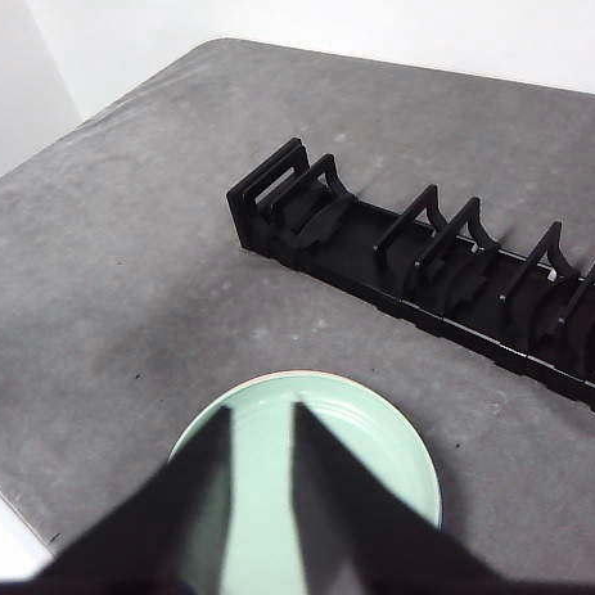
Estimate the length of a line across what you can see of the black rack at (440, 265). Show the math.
Real size ≈ 12.7 cm
Endpoints: (413, 322), (472, 198)
Size in pixels = sqrt((472 - 413)^2 + (322 - 198)^2) = 137 px
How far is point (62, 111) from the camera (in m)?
1.691
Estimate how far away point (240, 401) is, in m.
0.494
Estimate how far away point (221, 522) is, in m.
0.103
